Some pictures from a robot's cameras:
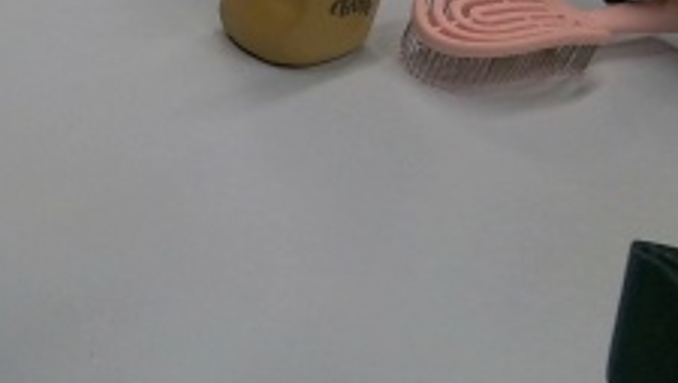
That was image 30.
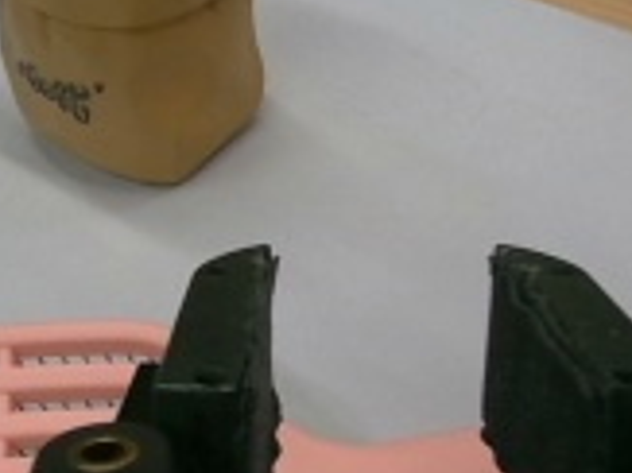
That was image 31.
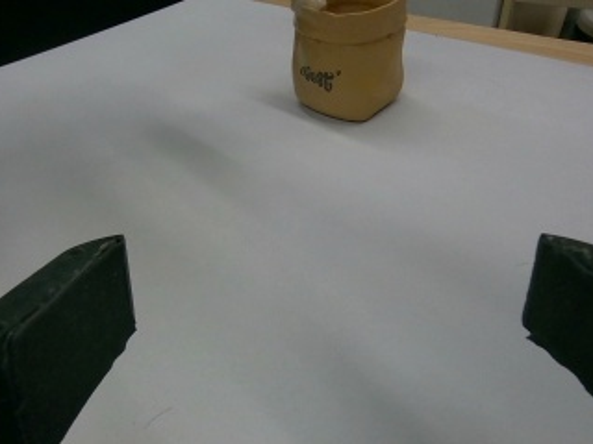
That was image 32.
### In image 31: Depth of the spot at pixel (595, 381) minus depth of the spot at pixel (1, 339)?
about -0.102m

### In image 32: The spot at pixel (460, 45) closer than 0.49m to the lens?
yes

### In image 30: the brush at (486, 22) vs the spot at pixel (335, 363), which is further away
the brush at (486, 22)

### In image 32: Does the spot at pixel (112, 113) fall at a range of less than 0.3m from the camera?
no

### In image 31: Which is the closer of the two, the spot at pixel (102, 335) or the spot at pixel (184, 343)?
the spot at pixel (184, 343)

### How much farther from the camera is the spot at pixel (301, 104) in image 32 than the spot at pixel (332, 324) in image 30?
0.127m

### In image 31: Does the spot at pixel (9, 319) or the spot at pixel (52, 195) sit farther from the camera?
the spot at pixel (52, 195)

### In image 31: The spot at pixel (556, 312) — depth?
about 0.085m

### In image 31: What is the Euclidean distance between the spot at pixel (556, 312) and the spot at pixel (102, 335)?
about 0.118m

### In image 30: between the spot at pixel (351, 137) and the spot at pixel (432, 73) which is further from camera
the spot at pixel (432, 73)

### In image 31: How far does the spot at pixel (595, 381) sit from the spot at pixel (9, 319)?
about 0.193m

